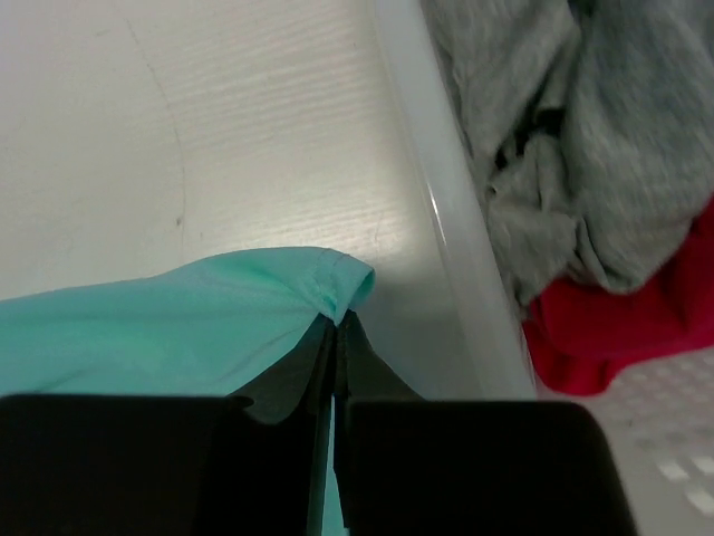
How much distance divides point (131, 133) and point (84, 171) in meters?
0.035

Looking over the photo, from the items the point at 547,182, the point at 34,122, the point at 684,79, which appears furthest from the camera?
the point at 34,122

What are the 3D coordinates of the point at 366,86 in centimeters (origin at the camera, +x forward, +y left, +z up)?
(22.5, -0.5, 9.7)

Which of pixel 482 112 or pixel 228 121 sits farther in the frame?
pixel 228 121

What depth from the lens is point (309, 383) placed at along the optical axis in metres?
0.085

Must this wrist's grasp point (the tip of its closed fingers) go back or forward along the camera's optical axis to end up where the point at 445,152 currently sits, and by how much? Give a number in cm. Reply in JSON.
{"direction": "back", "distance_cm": 2.6}

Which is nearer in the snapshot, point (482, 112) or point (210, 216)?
point (482, 112)

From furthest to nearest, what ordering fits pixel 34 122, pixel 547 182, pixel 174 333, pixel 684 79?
pixel 34 122
pixel 174 333
pixel 547 182
pixel 684 79

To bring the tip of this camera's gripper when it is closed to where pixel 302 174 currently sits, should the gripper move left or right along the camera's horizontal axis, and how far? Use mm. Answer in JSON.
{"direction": "left", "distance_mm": 22}

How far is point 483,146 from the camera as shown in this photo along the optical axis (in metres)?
0.130

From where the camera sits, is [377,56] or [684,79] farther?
[377,56]

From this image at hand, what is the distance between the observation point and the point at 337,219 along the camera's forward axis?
22.7 cm

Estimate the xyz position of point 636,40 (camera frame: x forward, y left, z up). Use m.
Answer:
(0.116, -0.075, 0.063)

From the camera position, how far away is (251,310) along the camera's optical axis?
0.693 ft

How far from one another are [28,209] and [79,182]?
0.114 ft

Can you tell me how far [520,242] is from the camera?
0.461 ft

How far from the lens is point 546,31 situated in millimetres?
123

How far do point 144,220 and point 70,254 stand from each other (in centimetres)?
4.8

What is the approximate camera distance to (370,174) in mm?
225

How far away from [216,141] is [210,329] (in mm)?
100

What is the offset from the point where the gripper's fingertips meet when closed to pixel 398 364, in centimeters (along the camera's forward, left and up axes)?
(7.6, -2.8, -3.0)

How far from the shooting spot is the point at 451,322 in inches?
8.74

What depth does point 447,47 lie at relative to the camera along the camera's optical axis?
12.4 cm

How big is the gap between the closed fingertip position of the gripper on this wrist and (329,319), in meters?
0.015

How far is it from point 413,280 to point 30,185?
22.2cm

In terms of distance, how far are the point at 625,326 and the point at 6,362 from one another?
1.011 feet

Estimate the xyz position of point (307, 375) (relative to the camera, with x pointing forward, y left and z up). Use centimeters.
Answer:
(8.9, 1.0, -2.1)
